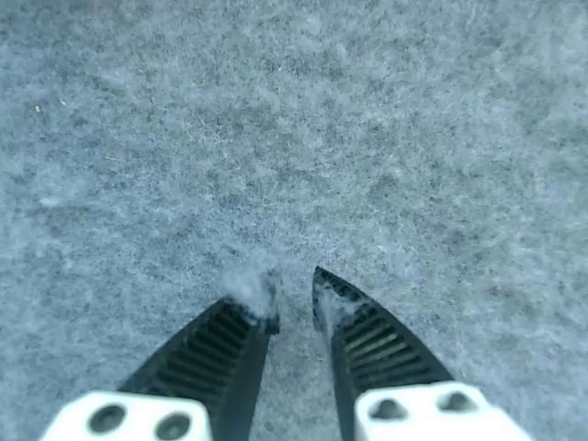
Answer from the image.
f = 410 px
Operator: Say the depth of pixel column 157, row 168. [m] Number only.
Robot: 0.135
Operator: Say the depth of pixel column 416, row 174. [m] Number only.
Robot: 0.133
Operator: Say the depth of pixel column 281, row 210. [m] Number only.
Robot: 0.134
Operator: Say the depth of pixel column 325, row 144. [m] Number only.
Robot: 0.134
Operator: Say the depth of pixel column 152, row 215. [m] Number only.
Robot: 0.134
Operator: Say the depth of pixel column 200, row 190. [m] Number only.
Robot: 0.134
